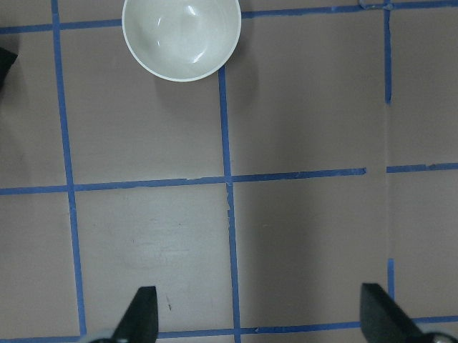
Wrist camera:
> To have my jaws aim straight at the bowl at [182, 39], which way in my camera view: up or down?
Up.
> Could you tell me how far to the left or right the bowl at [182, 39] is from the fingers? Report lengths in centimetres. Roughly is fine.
Left 9 cm.
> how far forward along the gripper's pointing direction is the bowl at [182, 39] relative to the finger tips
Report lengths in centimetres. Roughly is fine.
34 cm.
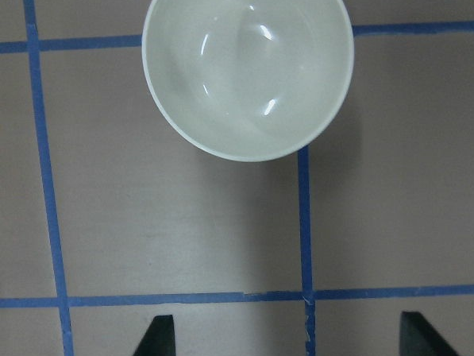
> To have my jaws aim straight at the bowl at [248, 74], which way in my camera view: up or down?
Up.
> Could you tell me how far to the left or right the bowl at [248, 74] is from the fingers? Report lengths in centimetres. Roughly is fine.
Left 2 cm.
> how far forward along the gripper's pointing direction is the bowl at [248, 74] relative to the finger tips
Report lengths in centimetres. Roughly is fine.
18 cm.
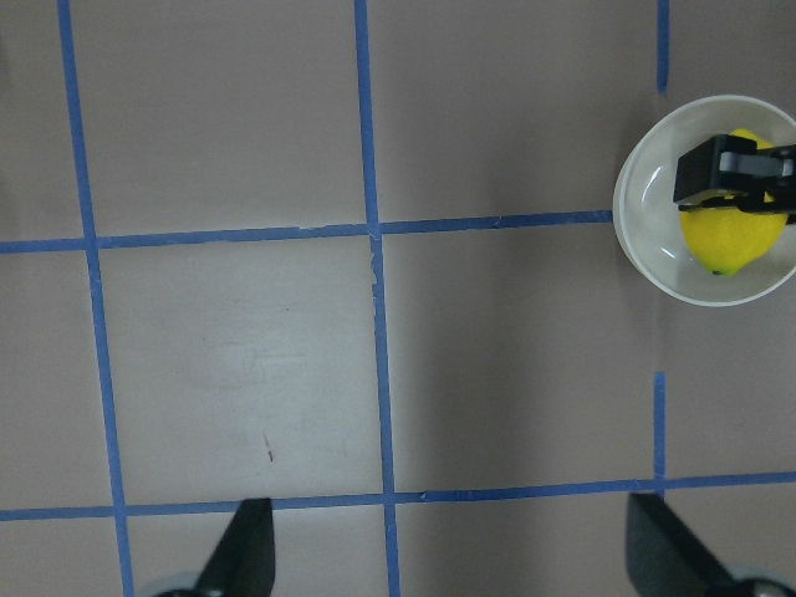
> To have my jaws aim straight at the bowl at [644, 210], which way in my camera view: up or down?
Up.
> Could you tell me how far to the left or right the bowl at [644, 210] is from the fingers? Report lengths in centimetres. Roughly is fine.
Right 19 cm.
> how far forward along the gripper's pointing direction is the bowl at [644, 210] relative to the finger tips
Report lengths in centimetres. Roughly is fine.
33 cm.
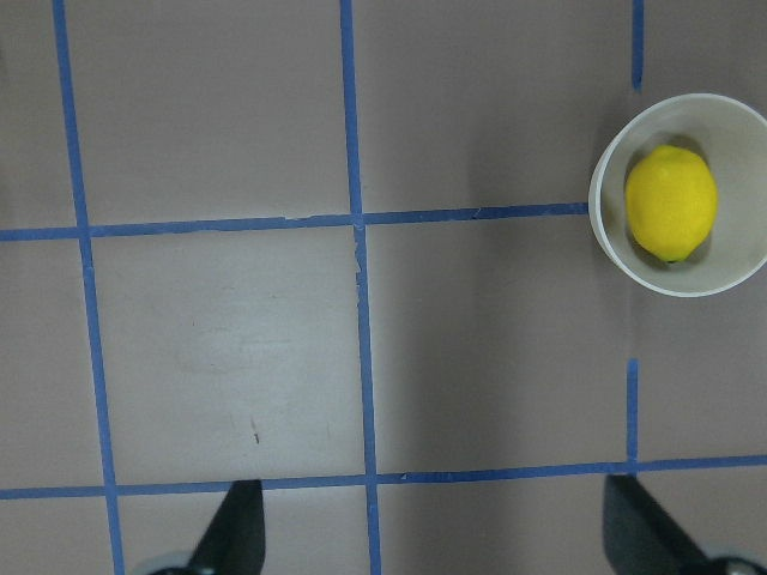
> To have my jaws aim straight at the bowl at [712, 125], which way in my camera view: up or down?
Up.
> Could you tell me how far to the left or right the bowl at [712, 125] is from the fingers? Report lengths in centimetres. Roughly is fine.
Right 25 cm.
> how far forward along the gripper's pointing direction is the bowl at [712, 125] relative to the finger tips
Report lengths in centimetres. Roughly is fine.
30 cm.
